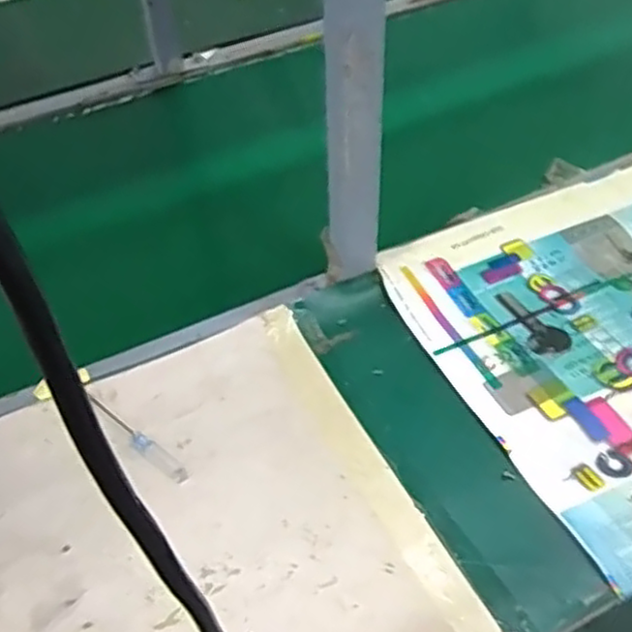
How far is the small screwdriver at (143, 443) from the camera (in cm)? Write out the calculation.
Opposite edges: (88, 398), (187, 478)
True size parallel to the image plane ~ 9.3 cm
Apparent size = sqrt((187 - 88)**2 + (478 - 398)**2) = 127 px
Focal length ~ 710 px
Distance from the camera = focal length * true size / apparent size = 710 * 9.3 / 127 = 52.0 cm
